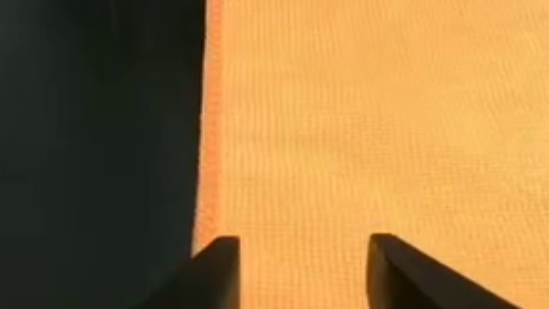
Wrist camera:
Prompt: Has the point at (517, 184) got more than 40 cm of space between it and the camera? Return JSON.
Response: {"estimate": false}

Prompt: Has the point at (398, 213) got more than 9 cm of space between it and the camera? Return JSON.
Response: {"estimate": true}

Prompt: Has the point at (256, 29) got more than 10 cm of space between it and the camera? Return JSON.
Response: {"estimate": true}

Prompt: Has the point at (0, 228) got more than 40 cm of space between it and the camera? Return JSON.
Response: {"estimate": false}

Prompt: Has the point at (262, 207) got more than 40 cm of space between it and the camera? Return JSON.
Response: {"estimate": false}

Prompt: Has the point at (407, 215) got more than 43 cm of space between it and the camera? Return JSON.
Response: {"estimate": false}

